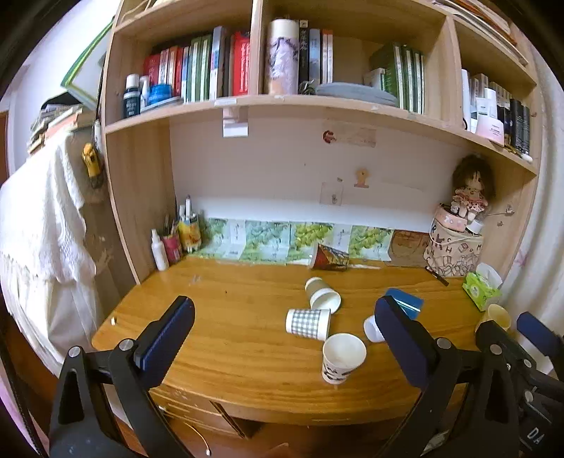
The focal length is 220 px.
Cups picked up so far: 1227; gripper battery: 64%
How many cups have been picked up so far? So far, 1227 cups have been picked up.
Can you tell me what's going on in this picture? A gripper's dark jaws frame a wooden desk with several cups scattered on it, beneath shelves filled with books and other items.
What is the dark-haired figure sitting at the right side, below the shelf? Doll
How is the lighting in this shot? Bright, with some washed-out whites
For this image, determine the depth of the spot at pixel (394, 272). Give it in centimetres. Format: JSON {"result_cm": 63.4}
